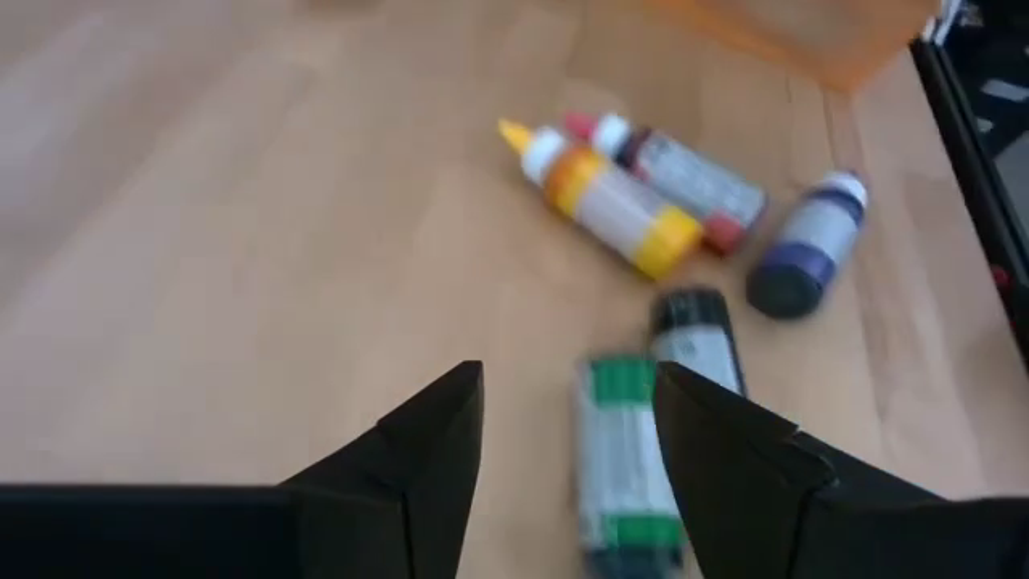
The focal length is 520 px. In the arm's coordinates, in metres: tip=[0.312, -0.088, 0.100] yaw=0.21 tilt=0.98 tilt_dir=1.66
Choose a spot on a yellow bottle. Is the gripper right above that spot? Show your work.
Yellow bottle: at (645, 227)
Spot straight below the gripper: (494, 511)
Error right in the image ≈ 0.064 m
Error up in the image ≈ 0.123 m
Image right, in the arm's axes = (cos(yaw), sin(yaw)) = (cos(0.21), sin(0.21)) = (0.978, 0.208)
Image up, in the arm's axes = (-sin(yaw), cos(yaw)) = (-0.208, 0.978)
Move = error right × image right + error up × image up = 0.064 × (0.978, 0.208) + 0.123 × (-0.208, 0.978) = (0.037, 0.134) m
New position = tip + move = (0.312, -0.088) + (0.037, 0.134) = (0.349, 0.046) m
Length of the move = √(0.037² + 0.134²) = 0.139 m
Lined up (within 0.02 m)? 0.139 ≥ 0.02, so no
